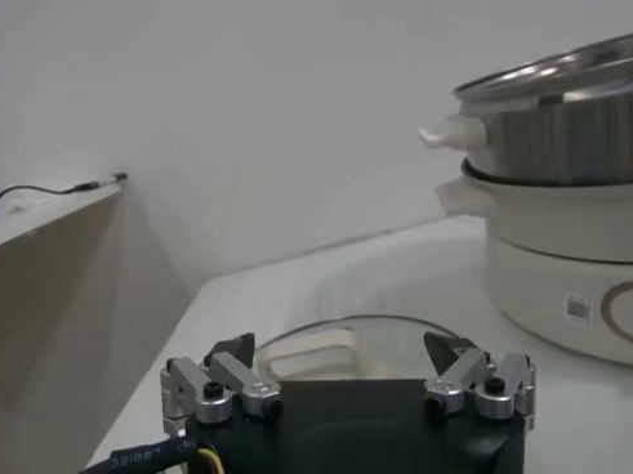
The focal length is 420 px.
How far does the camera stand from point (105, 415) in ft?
2.942

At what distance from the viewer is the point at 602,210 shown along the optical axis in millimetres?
267

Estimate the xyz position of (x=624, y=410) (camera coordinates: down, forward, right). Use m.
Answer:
(0.116, 0.279, 0.206)

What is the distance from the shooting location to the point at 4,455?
944mm

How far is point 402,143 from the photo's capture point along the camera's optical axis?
2.254 feet

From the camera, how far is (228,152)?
702 mm

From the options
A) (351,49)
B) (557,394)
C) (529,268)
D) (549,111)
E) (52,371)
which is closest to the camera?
(549,111)

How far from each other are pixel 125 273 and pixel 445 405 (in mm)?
750

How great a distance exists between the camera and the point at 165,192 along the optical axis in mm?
728

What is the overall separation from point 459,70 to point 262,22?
0.308 meters

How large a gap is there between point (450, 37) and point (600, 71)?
17.47 inches

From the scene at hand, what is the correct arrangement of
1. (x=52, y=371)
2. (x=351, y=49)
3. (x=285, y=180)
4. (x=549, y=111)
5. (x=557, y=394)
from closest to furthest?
(x=549, y=111) < (x=557, y=394) < (x=351, y=49) < (x=285, y=180) < (x=52, y=371)

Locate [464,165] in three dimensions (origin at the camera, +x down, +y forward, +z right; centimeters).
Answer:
(-6.7, 39.5, 13.8)

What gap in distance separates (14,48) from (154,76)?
0.221 m

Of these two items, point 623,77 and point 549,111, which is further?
point 549,111

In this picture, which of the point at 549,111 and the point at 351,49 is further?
the point at 351,49

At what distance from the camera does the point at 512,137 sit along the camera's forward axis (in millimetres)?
300

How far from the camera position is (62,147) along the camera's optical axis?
71.0 cm

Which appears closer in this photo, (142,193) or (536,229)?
(536,229)

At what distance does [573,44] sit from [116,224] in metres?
0.795

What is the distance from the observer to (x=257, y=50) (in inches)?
25.56

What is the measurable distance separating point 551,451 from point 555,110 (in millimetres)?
220

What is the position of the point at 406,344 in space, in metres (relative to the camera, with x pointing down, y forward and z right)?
(0.107, 0.419, 0.089)
